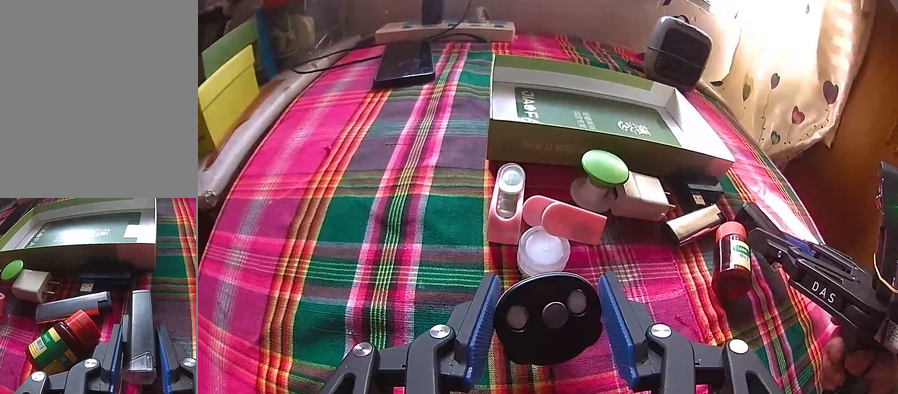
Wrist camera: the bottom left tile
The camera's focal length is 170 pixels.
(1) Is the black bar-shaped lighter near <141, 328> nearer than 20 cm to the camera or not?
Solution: yes
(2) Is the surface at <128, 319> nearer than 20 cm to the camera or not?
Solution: yes
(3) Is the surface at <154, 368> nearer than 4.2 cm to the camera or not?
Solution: no
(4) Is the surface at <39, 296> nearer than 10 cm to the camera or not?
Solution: no
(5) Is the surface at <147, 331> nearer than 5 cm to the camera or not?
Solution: no
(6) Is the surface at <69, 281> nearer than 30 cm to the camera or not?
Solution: yes
